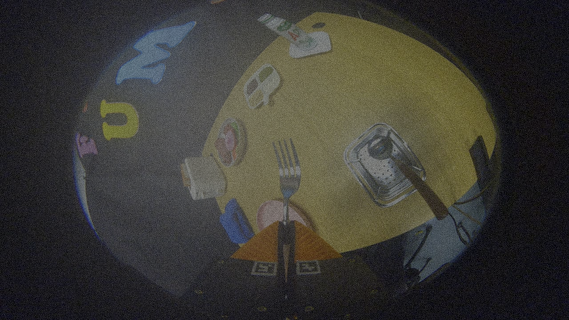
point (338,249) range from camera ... 28.5 cm
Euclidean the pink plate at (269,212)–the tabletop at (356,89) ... 42.9 cm
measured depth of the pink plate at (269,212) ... 40.9 cm
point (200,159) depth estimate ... 60.3 cm
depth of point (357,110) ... 24.4 cm
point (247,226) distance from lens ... 49.3 cm
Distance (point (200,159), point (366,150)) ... 66.2 cm
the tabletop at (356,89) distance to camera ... 23.6 cm
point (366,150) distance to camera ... 24.4 cm
